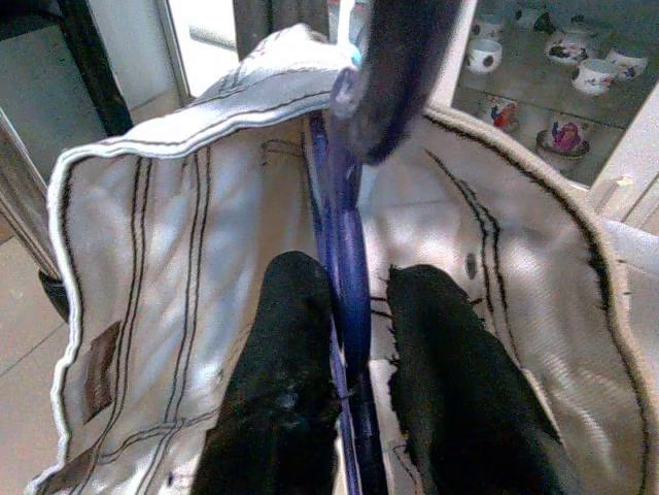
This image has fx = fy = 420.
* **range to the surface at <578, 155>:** 26.3 inches
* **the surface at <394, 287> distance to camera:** 3.5 inches
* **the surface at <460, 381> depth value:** 2.5 inches
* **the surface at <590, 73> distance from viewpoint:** 24.0 inches
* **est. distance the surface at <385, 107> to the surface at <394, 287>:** 1.5 inches
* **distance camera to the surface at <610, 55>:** 23.3 inches
